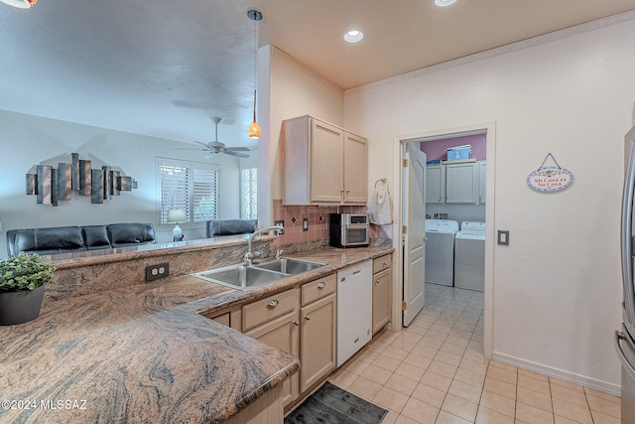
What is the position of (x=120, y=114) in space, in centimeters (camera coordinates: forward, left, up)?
(448, 305, 151)

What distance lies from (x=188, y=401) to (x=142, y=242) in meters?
5.35

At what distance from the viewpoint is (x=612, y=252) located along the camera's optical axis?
2.06 meters

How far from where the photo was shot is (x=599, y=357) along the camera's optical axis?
2105 millimetres

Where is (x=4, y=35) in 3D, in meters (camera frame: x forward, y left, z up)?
(2.32, 2.52, 1.42)

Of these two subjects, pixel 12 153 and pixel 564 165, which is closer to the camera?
pixel 564 165

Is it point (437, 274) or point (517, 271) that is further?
point (437, 274)

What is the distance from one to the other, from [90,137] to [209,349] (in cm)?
578

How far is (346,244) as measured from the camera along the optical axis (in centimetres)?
303

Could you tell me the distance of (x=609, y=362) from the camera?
2068 millimetres

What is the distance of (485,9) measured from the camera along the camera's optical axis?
2002 millimetres

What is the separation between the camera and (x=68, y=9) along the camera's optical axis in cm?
202

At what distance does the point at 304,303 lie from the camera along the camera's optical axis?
1.93 metres

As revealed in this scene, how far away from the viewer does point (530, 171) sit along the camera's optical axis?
2352 mm

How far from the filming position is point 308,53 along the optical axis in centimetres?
260

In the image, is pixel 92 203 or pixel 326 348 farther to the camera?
pixel 92 203

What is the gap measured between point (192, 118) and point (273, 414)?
15.7 feet

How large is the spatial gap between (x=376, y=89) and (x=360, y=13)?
1.20 metres

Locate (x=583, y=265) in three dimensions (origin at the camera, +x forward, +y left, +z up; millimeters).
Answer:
(2162, -1995, -401)

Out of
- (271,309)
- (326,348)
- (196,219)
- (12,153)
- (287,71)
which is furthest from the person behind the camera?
(196,219)

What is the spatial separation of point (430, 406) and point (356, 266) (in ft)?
3.55

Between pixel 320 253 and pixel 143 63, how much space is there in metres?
2.53

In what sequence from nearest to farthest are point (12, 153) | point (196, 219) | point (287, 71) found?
point (287, 71)
point (12, 153)
point (196, 219)
